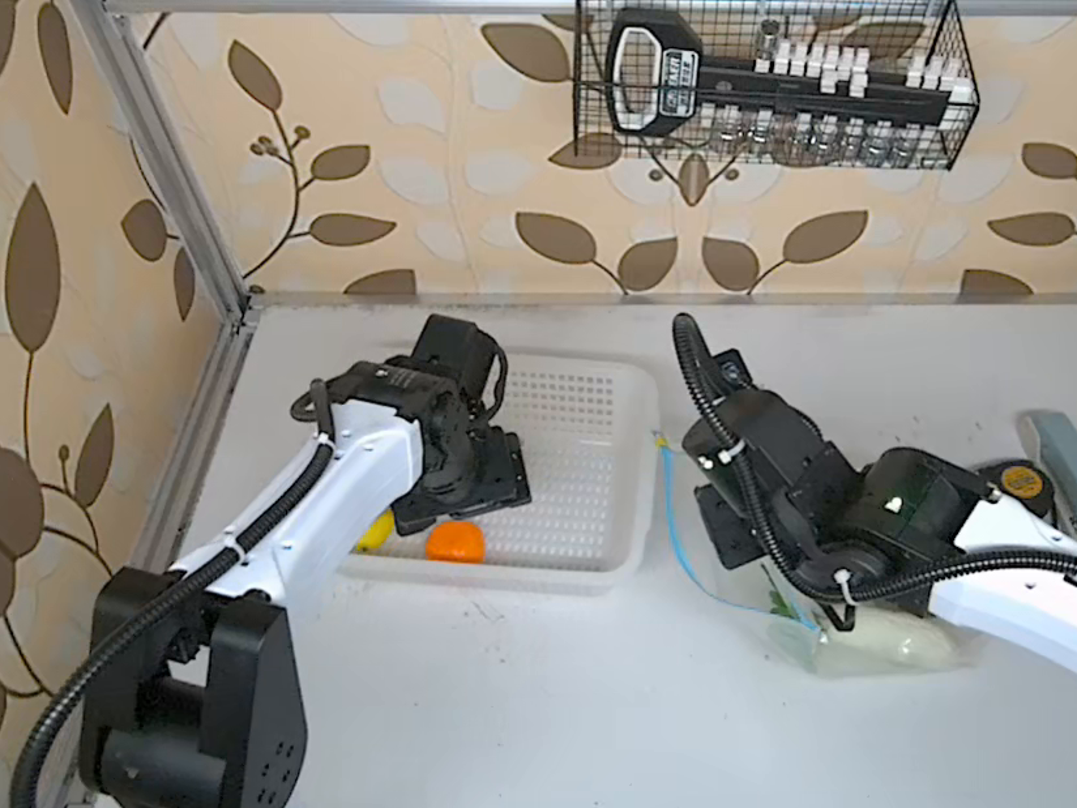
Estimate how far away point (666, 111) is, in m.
0.885
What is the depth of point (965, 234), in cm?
119.7
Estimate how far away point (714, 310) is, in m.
1.233
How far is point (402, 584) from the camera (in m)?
0.989
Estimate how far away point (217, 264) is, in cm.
119.9
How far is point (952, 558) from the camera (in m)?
0.496
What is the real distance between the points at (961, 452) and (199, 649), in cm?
83.9
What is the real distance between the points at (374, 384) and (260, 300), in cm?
71.4
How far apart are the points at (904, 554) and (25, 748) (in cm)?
41.7
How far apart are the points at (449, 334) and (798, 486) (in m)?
0.308
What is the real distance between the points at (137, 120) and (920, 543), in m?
0.936
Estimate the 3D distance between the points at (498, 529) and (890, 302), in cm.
59.2
